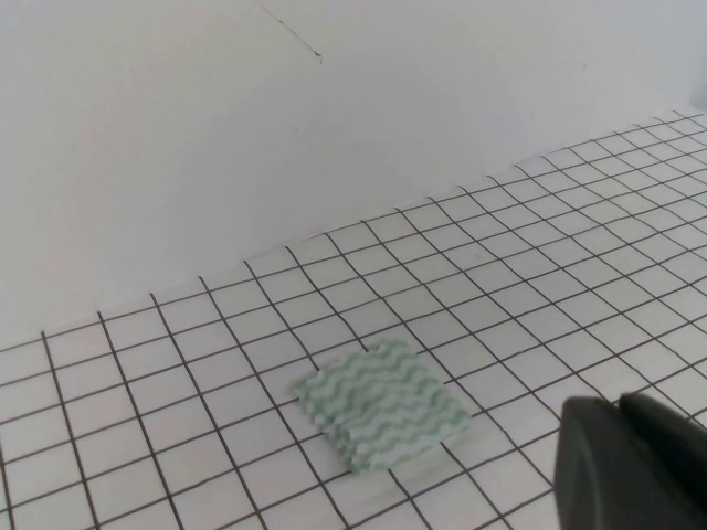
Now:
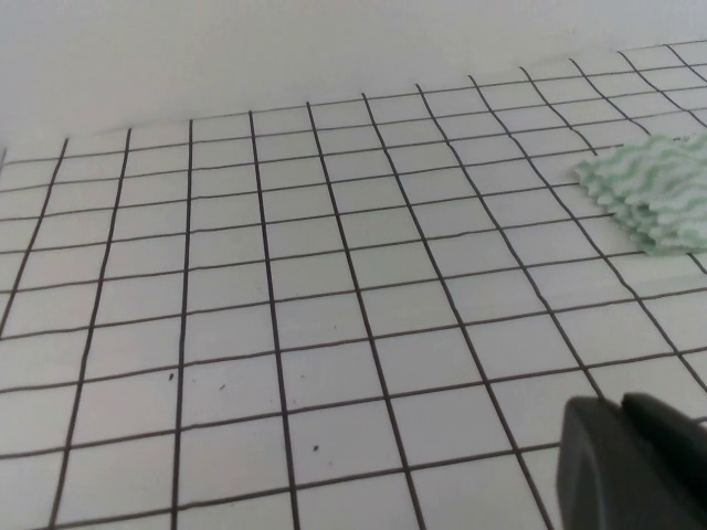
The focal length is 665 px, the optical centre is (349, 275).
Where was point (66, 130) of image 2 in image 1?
out of view
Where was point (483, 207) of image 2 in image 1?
[221, 443]
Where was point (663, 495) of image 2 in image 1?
on the gripper
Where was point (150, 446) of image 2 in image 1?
out of view
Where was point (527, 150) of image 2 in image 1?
[256, 364]
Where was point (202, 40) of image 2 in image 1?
out of view
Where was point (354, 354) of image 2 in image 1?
out of view
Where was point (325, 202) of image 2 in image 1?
[70, 467]
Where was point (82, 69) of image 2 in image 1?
out of view
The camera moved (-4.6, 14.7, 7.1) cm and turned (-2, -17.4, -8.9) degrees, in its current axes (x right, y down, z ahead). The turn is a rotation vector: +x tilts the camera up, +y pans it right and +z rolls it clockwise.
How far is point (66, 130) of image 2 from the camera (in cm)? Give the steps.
Same point in image 1: out of view, so can't triangulate
Depth by eye ≈ 53.1 cm
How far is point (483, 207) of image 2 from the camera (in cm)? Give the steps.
Same point in image 1: (221, 443)
Lens distortion: small
Corrected for the turn = (221, 443) rotated by (2, 17.4, 8.9) degrees = (402, 410)
Parallax in y = 410 − 207 = 203 px
Pixels from centre = 410 − 275 = 135 px
Depth = (focal length × move down − pixels from centre × move ahead) ÷ parallax = (665 × 14.7 − 135 × 7.1) ÷ 203 = (9775.5 − 958.5) ÷ 203 = 8817 ÷ 203 = 43.4 cm
